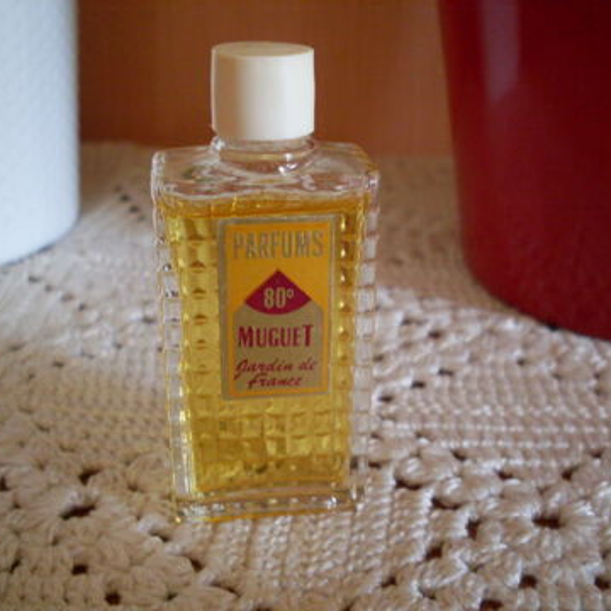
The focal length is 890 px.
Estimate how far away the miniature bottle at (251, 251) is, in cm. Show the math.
Endpoints: (263, 41), (263, 514)
Actual size ≈ 7.3 cm
Apparent size = 514 - 41 = 473 px
Depth = focal length × actual size / apparent size = 890 × 7.3 / 473 = 13.7 cm
